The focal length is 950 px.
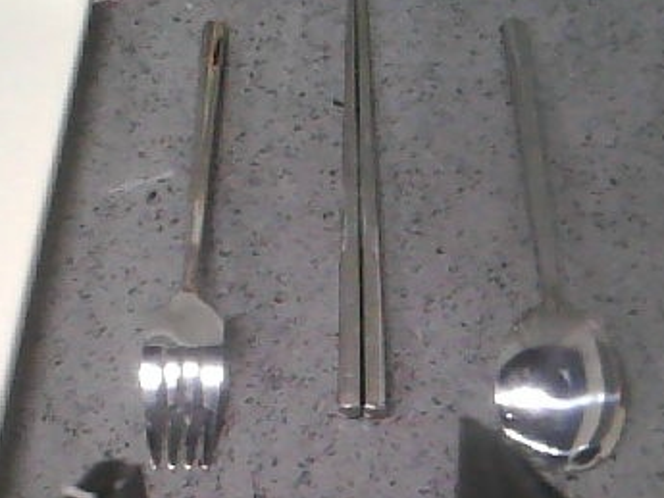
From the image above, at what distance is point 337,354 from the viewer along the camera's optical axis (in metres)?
0.285

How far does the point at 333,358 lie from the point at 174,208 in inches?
3.11

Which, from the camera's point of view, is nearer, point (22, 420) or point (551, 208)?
point (22, 420)

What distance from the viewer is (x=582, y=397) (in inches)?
10.91

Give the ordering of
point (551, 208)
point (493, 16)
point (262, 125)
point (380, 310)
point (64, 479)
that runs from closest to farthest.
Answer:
point (64, 479), point (380, 310), point (551, 208), point (262, 125), point (493, 16)

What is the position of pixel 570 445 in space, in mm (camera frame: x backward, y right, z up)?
(-269, 67, -55)

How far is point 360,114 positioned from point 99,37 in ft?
0.361

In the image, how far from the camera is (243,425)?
27.1cm

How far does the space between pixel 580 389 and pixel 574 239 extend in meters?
0.055

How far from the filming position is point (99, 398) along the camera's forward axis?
276mm

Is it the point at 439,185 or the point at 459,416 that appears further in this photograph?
the point at 439,185

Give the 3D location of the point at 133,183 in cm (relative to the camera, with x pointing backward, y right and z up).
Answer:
(-32.4, -6.8, 2.3)

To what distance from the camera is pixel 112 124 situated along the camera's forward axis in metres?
0.341

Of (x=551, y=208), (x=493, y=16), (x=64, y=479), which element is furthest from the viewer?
(x=493, y=16)

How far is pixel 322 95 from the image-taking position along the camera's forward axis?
35.1 cm

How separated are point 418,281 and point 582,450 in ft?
0.233

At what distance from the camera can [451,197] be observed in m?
0.322

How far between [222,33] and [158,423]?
16.5cm

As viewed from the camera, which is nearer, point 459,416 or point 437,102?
point 459,416

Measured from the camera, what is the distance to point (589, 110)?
0.346 meters

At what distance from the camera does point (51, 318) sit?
11.49 inches

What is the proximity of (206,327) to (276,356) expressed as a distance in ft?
0.076

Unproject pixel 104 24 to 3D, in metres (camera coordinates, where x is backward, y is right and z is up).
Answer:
(-0.373, -0.090, 0.089)
